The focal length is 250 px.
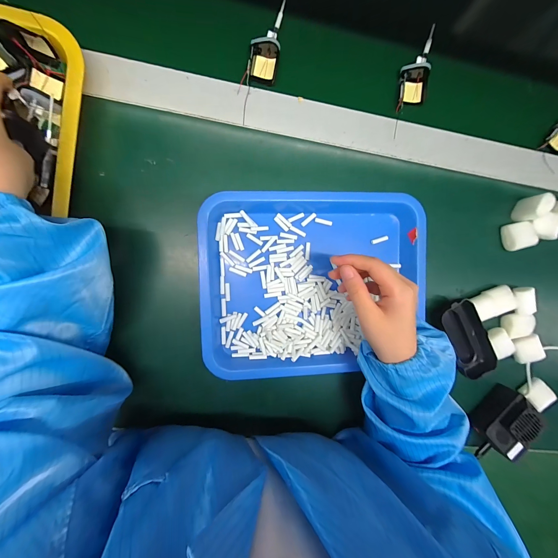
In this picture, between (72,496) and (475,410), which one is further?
(475,410)

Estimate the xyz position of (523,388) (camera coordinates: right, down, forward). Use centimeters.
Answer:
(36.3, 16.3, 37.4)

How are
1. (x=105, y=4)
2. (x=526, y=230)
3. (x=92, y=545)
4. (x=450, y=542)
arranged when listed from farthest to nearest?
(x=105, y=4)
(x=526, y=230)
(x=450, y=542)
(x=92, y=545)

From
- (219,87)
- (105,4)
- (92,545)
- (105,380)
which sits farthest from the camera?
(105,4)

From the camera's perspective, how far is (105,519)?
0.18 meters

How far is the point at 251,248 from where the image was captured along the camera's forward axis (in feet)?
1.05

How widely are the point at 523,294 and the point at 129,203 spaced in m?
0.53

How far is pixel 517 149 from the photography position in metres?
0.36

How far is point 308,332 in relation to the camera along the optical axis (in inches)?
12.92

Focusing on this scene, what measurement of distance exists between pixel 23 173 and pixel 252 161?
22.3cm

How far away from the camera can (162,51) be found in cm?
48.1

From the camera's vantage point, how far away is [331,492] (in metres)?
0.21

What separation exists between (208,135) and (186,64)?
347mm

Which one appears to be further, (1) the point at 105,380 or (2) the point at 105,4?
(2) the point at 105,4

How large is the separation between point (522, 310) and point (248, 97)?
0.47 meters

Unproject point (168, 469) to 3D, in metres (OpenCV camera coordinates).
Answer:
(-0.093, 0.159, 0.210)

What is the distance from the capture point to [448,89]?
0.50 metres

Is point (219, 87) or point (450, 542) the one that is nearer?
point (450, 542)

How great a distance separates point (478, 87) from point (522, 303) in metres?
0.40

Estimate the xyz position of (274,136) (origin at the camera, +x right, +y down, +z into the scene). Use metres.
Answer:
(-0.006, -0.180, 0.317)

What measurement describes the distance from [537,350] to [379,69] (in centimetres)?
46.3

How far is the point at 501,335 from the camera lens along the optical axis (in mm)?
362

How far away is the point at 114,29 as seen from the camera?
0.42 meters
